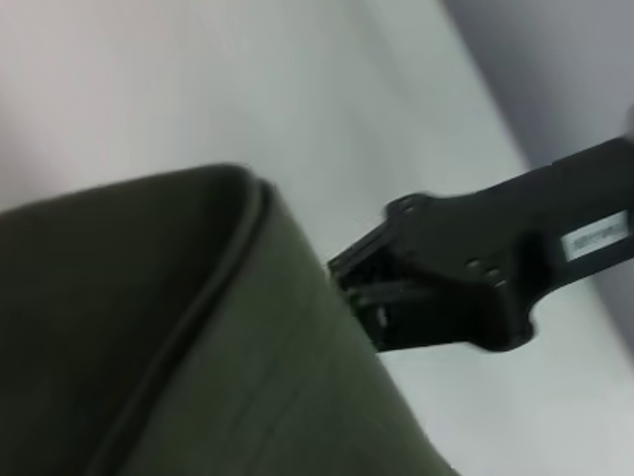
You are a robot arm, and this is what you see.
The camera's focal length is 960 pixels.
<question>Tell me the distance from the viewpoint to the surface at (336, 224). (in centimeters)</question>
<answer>about 48.4 cm</answer>
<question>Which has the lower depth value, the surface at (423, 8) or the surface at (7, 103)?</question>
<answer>the surface at (7, 103)</answer>
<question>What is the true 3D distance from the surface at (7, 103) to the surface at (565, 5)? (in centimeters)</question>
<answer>about 44.3 cm</answer>
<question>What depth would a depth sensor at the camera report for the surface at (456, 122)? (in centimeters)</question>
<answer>about 63.5 cm</answer>
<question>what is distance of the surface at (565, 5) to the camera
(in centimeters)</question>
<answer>about 67.3 cm</answer>
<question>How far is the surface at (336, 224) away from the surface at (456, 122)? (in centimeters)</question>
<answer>about 18.5 cm</answer>
